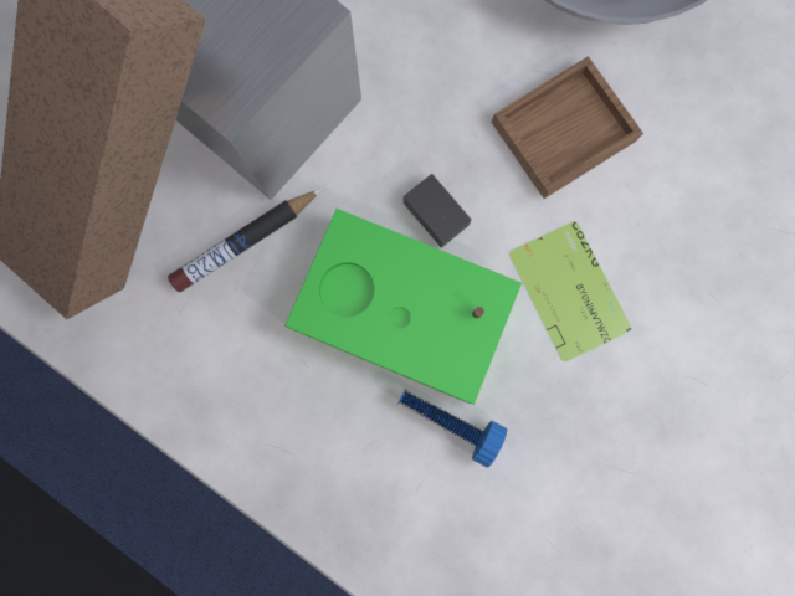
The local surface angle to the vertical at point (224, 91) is 90°.
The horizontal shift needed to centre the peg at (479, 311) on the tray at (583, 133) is 0.152m.
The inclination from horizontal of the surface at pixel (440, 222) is 0°.
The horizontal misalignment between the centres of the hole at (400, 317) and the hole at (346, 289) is 0.039m.
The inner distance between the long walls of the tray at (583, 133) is 0.058m.
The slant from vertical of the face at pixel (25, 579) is 0°.
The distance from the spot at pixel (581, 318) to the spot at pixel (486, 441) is 0.111m.
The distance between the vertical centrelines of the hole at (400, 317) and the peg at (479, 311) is 0.049m.
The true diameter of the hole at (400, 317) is 0.014m.
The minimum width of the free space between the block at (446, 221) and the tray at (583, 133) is 0.056m.
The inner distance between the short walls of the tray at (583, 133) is 0.069m.
